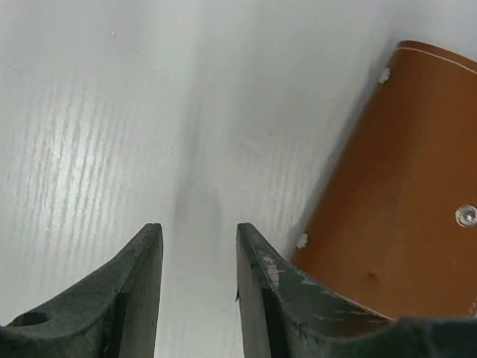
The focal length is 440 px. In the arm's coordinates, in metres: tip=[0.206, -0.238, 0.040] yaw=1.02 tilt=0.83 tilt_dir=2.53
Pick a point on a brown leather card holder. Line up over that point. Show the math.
Brown leather card holder: pixel (436, 213)
Where the gripper would land: (194, 220)
Error right in the picture ~ 0.093 m
Error up in the picture ~ 0.004 m
Picture right, in the arm's axes = (cos(yaw), sin(yaw)) = (cos(1.02), sin(1.02)) = (0.523, 0.852)
Picture up, in the arm's axes = (-sin(yaw), cos(yaw)) = (-0.852, 0.523)
Move = error right * picture right + error up * picture up = 0.093 * (0.523, 0.852) + 0.004 * (-0.852, 0.523) = (0.045, 0.081) m
Target = tip + move = (0.206, -0.238) + (0.045, 0.081) = (0.251, -0.157) m
Distance to move = sqrt(0.045**2 + 0.081**2) = 0.093 m
Lined up to begin with (within 0.02 m)? 0.093 >= 0.02, so no
